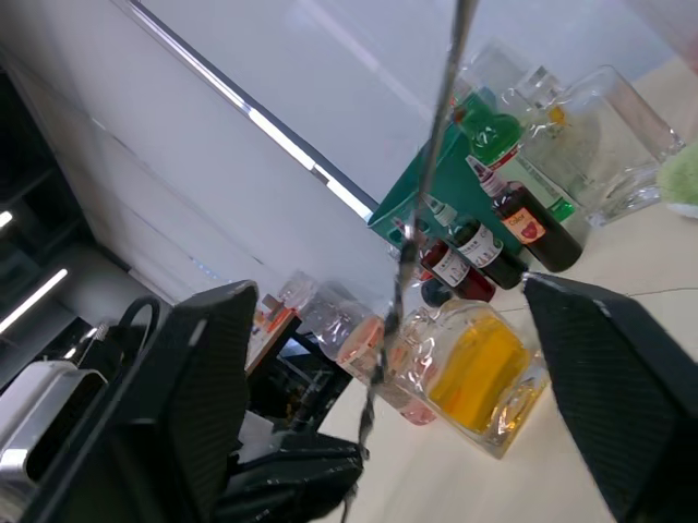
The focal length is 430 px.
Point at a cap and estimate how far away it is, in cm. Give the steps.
Position in the image: (493, 184)
Edges: (467, 159), (500, 192)
Size in pixels = sqrt((500 - 467)^2 + (192 - 159)^2) = 47 px
Physical size: about 4.6 cm
Distance = focal length * physical size / size in pixels = 430 * 4.6 / 47 = 42.1 cm
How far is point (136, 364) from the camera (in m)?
0.06
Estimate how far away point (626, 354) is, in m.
0.07
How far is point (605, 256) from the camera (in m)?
0.38
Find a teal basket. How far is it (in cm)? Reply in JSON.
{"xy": [456, 187], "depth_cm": 49.1}
